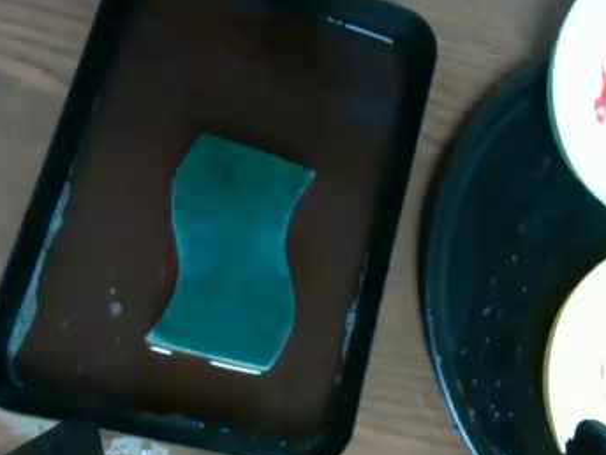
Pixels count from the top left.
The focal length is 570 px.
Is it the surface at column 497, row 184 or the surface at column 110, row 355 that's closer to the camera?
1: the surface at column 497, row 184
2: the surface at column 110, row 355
2
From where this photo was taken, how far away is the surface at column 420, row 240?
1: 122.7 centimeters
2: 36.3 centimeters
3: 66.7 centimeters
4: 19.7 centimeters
2
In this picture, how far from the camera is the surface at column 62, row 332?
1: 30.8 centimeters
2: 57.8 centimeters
1
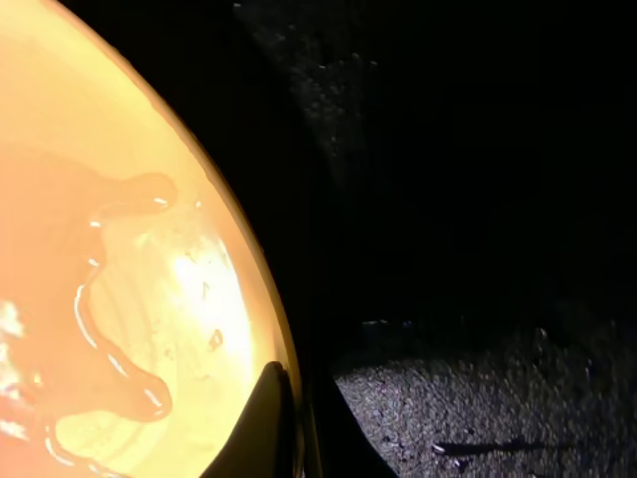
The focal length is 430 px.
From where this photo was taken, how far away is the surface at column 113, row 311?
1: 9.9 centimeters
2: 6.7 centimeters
1
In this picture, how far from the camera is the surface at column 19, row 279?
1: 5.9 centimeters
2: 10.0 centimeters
2
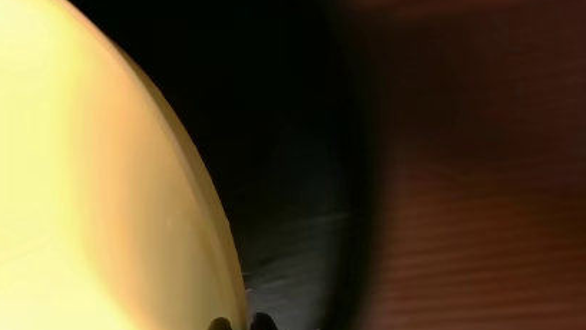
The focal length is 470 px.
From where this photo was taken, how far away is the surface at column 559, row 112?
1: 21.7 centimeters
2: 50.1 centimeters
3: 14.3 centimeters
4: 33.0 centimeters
1
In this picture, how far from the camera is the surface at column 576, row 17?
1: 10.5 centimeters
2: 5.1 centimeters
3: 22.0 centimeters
3
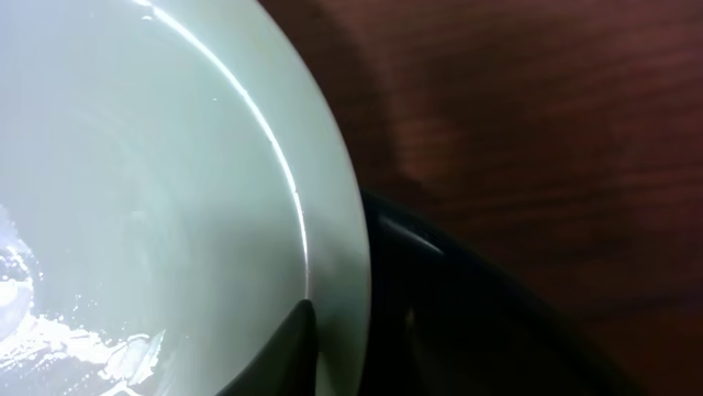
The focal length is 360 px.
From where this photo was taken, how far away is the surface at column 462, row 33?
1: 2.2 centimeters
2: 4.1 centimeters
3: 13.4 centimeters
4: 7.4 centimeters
3
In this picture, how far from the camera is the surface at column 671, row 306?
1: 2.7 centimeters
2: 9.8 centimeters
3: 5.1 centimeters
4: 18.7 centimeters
2
